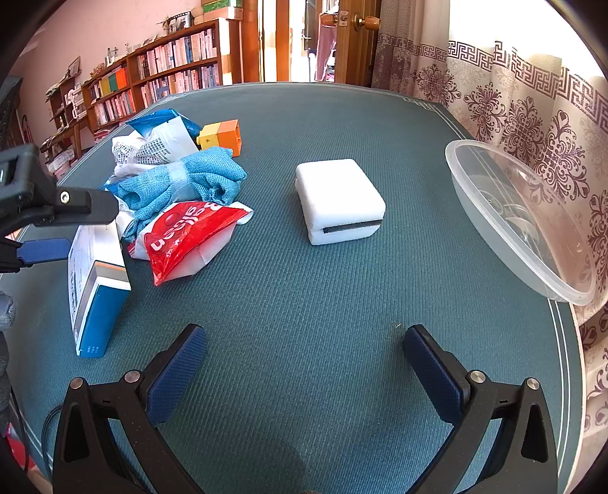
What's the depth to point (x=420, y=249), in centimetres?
The depth is 14.7 centimetres.
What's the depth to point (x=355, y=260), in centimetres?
The depth is 14.0 centimetres.
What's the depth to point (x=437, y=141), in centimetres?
The depth is 26.6 centimetres.
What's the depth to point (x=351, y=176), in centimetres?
The depth is 14.7 centimetres.
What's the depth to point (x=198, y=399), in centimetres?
The depth is 8.9 centimetres.
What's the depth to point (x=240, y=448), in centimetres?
The depth is 7.6 centimetres.
